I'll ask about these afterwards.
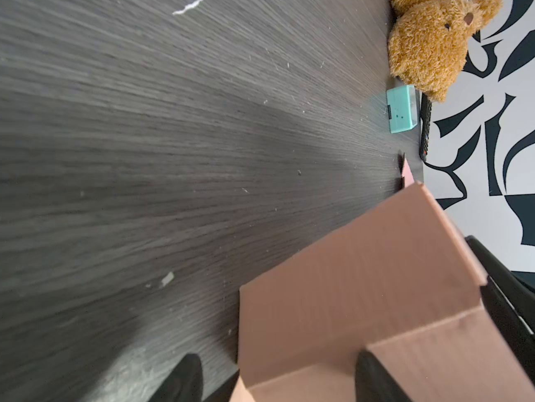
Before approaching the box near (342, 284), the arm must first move 2.8 centimetres right and 1.1 centimetres up.
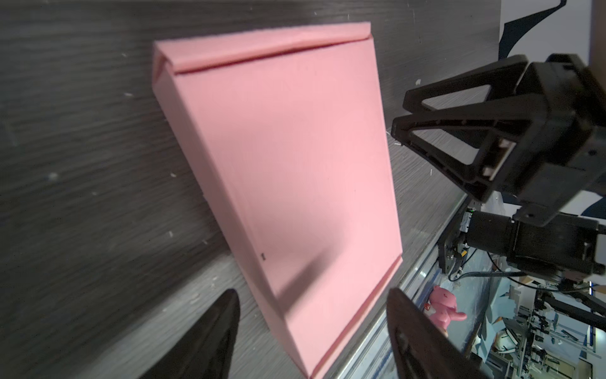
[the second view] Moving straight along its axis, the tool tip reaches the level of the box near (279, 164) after 1.8 centimetres.
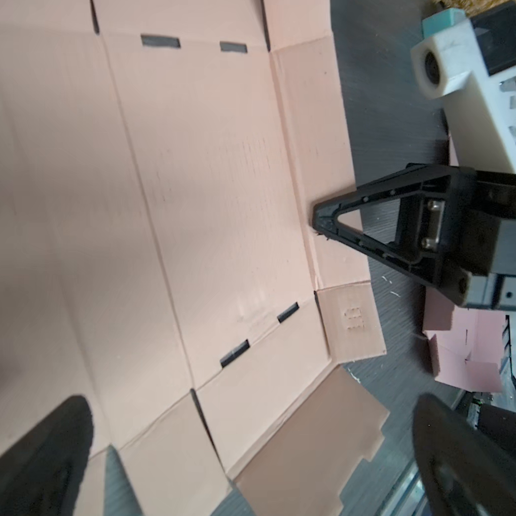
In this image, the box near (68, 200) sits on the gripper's left.
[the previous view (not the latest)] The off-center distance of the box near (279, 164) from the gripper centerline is 1.2 centimetres left.
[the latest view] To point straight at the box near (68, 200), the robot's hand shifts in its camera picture up.
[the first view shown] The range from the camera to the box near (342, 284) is 11.4 centimetres.
